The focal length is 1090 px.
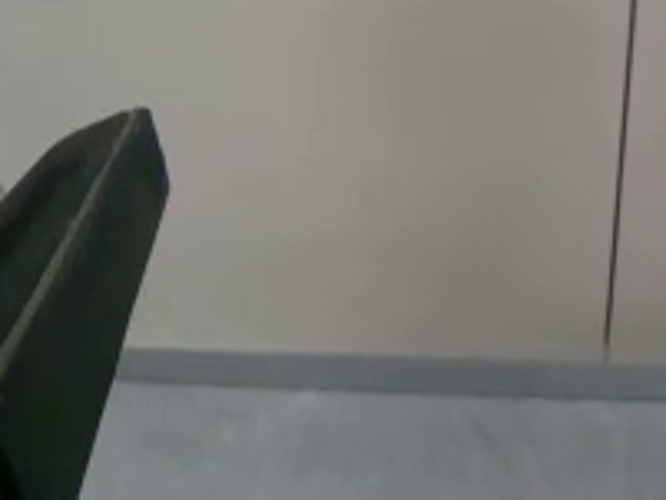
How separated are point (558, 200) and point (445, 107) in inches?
3.87

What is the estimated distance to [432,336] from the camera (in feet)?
2.495

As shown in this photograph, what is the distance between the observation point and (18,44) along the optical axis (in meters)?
0.631

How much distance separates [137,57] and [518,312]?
30.4 cm

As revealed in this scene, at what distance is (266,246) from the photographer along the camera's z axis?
28.35 inches

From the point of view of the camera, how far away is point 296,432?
883 millimetres

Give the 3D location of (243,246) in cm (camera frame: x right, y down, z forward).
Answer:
(-5.7, -0.2, 72.3)

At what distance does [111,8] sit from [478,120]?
0.215 m

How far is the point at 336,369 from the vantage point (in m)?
0.882

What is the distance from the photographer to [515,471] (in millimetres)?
832

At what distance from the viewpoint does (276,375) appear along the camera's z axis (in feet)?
2.962

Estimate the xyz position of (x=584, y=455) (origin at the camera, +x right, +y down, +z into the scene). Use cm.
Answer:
(19.9, 16.3, 83.1)

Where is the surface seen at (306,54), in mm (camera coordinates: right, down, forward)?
(-14, -110, 605)

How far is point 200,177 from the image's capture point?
0.682 m

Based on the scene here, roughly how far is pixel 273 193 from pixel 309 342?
0.142 meters

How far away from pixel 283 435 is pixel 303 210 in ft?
0.852

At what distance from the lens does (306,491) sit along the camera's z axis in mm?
845
